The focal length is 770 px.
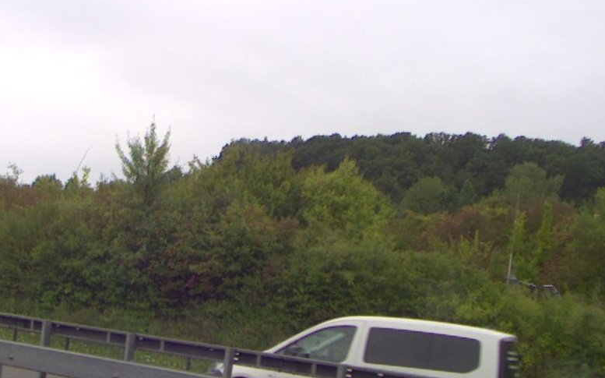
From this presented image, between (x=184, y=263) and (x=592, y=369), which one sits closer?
(x=592, y=369)

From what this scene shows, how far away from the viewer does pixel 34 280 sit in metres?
26.4

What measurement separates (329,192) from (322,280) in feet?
17.7

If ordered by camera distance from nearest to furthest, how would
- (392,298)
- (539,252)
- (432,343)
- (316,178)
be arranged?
(432,343)
(392,298)
(316,178)
(539,252)

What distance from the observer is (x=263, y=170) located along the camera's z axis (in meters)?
28.3

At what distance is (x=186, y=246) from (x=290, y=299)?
3725mm

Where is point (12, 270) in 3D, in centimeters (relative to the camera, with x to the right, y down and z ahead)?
(-1070, 275, 2710)

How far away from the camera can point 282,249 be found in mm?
23962

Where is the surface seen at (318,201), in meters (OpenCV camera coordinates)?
(0.50, 0.43, 27.54)

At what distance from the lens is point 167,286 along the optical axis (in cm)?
2459

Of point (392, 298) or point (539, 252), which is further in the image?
point (539, 252)

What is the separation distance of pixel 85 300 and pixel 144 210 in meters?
3.68

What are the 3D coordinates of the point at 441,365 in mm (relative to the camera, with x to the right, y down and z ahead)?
(1733, 2160, 10078)

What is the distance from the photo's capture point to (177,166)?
26657mm

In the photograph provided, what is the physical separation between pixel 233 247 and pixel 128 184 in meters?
4.71

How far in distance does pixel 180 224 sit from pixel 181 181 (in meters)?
7.59

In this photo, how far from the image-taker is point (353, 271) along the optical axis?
74.2 ft

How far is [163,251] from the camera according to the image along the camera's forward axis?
2453cm

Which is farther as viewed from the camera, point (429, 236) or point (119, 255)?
point (429, 236)

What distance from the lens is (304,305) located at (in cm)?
2287

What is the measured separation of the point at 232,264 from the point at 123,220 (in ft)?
14.2

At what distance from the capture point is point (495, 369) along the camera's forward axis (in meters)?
9.89

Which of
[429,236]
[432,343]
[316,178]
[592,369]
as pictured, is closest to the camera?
[432,343]
